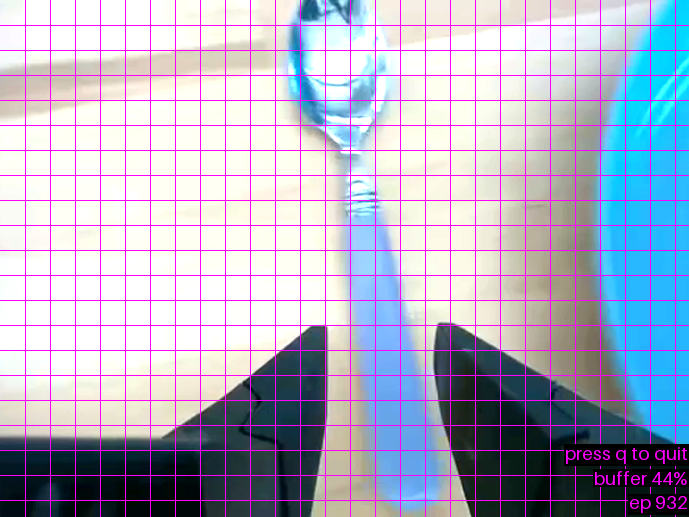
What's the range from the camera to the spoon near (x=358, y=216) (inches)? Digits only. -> 6.0
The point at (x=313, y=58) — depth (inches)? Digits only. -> 6.2
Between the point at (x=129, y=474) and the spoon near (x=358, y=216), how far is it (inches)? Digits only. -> 4.9
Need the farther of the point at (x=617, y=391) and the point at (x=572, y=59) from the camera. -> point at (x=572, y=59)
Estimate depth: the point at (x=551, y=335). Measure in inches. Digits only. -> 5.9
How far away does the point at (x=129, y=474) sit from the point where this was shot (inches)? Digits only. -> 1.3
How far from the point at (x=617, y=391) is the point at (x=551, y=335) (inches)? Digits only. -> 1.0
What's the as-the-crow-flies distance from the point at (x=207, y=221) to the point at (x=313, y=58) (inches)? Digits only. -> 2.6
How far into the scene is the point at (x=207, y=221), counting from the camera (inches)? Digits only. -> 6.1
